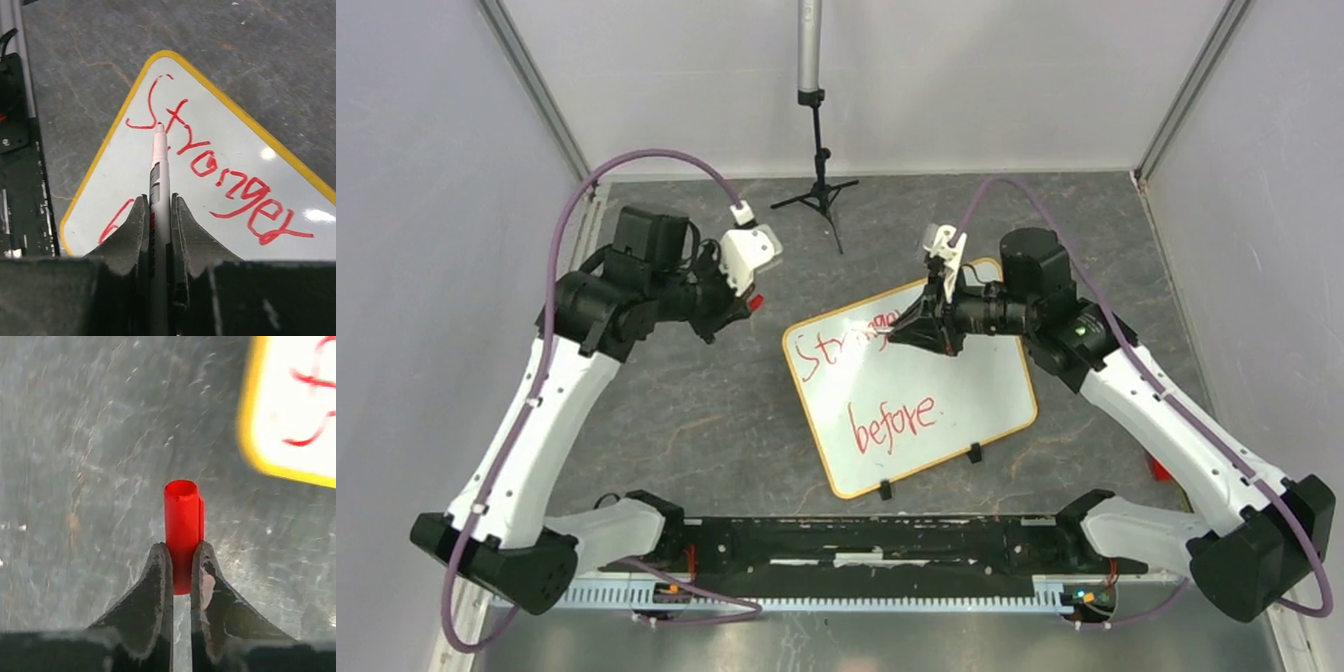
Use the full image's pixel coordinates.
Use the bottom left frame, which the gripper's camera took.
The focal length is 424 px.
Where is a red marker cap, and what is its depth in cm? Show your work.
Pixel: (183, 521)
Edges: (165, 537), (204, 537)
Size in pixels = 204 - 165 = 39 px
Actual size ≈ 1.3 cm
Distance = focal length × actual size / size in pixels = 424 × 1.3 / 39 = 14.1 cm
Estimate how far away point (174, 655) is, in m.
0.040
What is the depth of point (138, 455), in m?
0.425
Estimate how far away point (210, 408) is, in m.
0.412
